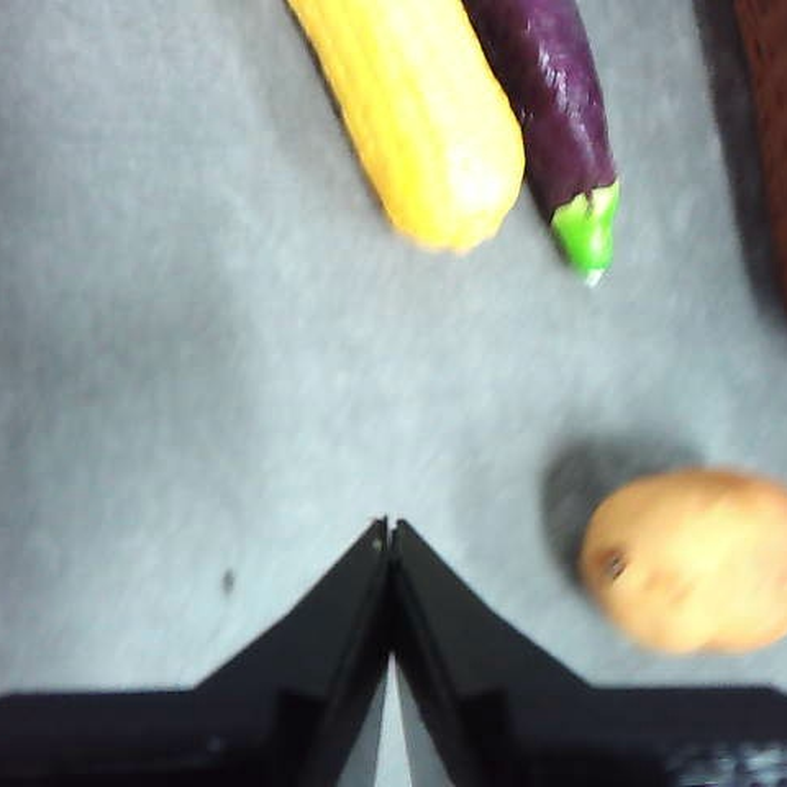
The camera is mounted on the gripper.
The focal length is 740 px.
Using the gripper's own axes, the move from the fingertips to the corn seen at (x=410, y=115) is 6mm to the right, 72mm up and 107mm forward.
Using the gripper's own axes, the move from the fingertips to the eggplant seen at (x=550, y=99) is 52mm to the right, 77mm up and 146mm forward.
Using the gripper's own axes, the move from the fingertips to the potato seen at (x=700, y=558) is 91mm to the right, 49mm down and 73mm forward.
